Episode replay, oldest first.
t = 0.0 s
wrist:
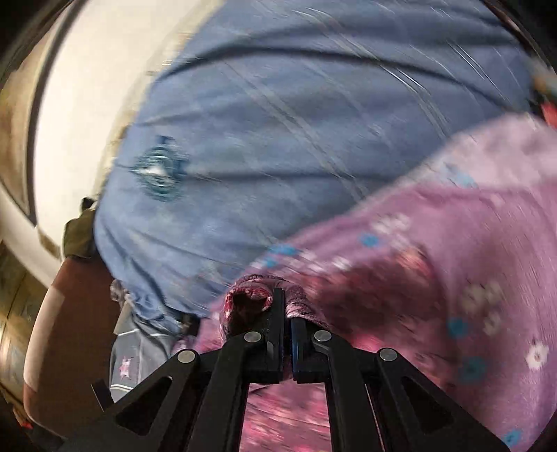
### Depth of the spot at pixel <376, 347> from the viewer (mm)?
173 mm

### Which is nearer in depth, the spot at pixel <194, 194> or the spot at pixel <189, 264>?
the spot at pixel <194, 194>

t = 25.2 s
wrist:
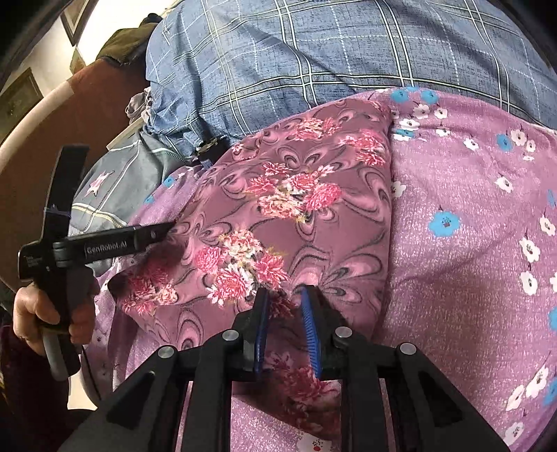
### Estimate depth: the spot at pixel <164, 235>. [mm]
181 mm

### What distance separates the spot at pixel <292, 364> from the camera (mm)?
94 mm

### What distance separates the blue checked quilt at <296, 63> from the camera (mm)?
257 mm

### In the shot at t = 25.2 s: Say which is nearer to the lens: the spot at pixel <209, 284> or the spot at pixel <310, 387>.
the spot at pixel <310, 387>

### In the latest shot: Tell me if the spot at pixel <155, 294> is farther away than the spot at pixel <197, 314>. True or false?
true

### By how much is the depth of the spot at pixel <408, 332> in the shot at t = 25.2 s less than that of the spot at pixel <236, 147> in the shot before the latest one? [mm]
198 mm

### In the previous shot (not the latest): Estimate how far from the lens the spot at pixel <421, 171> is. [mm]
231 mm

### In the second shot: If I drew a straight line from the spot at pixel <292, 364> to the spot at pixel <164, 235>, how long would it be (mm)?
158 mm

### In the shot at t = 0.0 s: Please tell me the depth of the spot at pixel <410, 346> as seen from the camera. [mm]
148 mm

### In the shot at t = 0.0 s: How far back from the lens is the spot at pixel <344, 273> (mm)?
268 mm

